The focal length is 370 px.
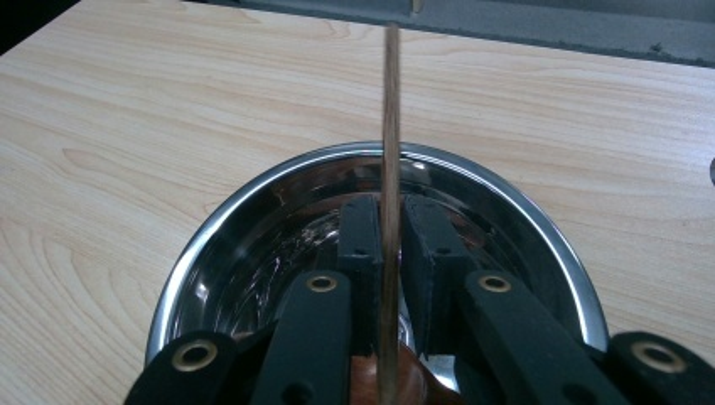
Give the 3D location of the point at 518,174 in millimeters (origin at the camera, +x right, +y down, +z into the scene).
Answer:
(85, -15, 191)

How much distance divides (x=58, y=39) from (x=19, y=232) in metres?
0.216

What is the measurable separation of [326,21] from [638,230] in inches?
10.04

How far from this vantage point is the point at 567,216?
6.88 inches

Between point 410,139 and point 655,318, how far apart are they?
0.139 m

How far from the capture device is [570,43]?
115.4 cm

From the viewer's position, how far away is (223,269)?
13.6cm

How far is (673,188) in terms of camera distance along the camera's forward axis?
17.7cm

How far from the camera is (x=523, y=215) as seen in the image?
0.120m

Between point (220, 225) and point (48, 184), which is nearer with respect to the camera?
point (220, 225)

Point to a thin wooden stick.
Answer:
(390, 127)

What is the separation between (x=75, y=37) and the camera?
32.8 cm

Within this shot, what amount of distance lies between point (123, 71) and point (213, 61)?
7.4 centimetres

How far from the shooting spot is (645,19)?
1173 mm

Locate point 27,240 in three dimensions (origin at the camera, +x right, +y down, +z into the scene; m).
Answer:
(-0.186, 0.022, 0.206)

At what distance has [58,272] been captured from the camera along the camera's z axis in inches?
7.53

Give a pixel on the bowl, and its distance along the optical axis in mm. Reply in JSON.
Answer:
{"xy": [253, 228], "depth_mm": 143}

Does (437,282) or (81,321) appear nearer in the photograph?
(437,282)

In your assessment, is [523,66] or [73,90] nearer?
[523,66]
